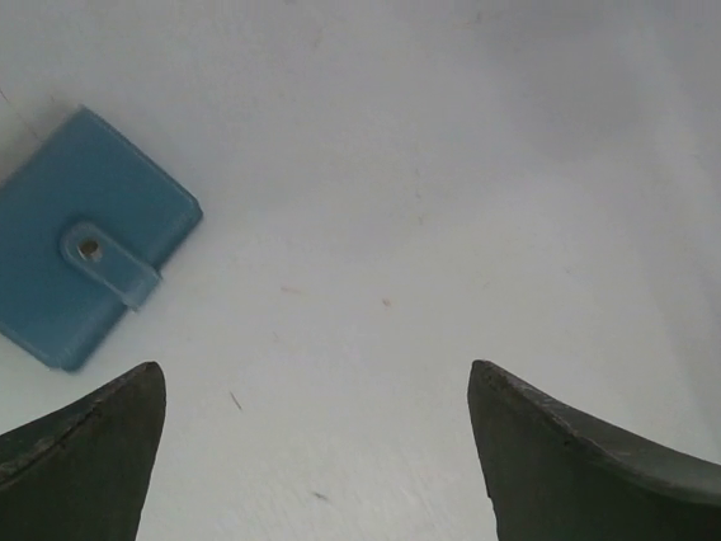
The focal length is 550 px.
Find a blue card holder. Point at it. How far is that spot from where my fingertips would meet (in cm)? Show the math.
Where the fingertips would meet: at (315, 372), depth ≈ 14.9 cm
Blue card holder: at (51, 260), depth ≈ 24.5 cm
Forward = object depth - fingertip depth = 24.5 - 14.9 = 9.6 cm
Right of the fingertips ≈ -12.0 cm
Down from the fingertips ≈ -3.8 cm
Total distance = √(forward² + right² + down²) = √(9.6² + (-12.0)² + (-3.8)²) = 15.8 cm
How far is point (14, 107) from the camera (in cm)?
26.2
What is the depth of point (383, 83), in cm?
34.0
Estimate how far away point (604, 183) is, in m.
0.401
